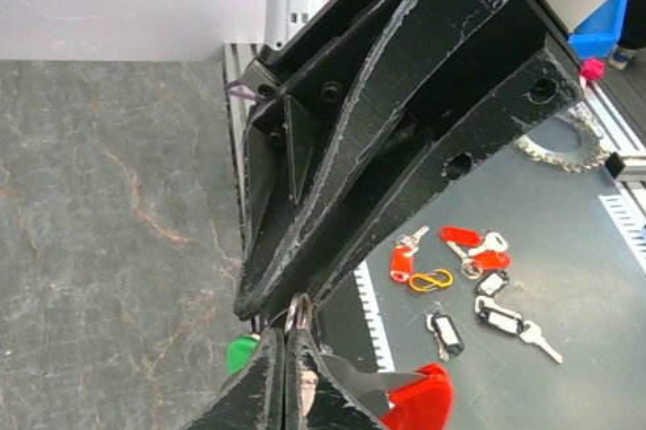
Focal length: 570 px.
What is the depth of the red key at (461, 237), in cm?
66.1
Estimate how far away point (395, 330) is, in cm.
57.5
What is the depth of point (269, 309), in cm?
18.1
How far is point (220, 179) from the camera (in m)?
0.68
